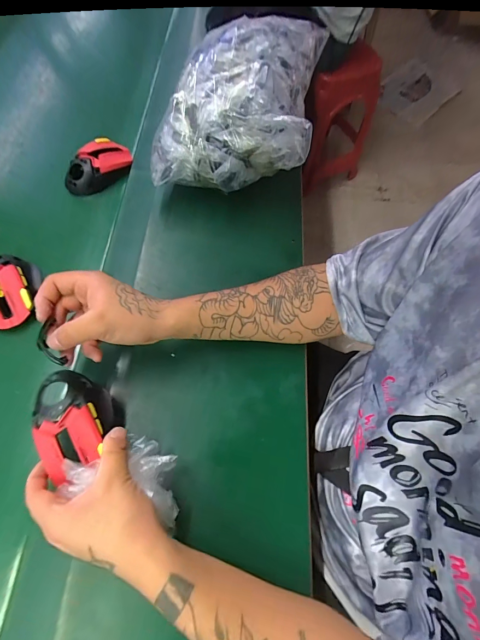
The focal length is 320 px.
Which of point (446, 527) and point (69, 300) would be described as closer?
point (446, 527)

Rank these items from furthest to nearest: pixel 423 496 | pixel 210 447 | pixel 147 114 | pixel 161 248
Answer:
pixel 147 114 → pixel 161 248 → pixel 210 447 → pixel 423 496

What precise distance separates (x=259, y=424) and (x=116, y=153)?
1.553 ft

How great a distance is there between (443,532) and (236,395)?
0.796 ft

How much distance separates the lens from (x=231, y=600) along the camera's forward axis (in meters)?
0.277

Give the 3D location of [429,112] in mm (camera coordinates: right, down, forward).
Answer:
(870, -947, 1480)

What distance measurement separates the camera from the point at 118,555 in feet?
0.881

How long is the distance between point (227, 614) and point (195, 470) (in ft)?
0.427

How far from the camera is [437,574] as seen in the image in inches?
9.79

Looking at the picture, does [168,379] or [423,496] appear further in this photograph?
[168,379]

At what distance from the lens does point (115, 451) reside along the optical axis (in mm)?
320

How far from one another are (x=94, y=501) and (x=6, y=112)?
0.806m

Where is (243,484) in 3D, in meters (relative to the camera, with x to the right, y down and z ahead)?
(0.004, 0.188, 0.370)

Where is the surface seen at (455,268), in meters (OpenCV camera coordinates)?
(0.172, -0.041, 0.258)

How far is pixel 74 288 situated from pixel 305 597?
0.387 meters

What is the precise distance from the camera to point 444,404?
0.264 m

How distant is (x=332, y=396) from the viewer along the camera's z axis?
0.505 m

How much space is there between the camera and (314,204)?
136.2 centimetres

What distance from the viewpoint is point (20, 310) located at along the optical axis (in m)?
0.413

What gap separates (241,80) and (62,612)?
24.29 inches

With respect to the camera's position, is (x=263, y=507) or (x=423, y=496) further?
(x=263, y=507)

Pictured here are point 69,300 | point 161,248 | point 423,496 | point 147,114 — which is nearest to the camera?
point 423,496

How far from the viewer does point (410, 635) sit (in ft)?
0.885
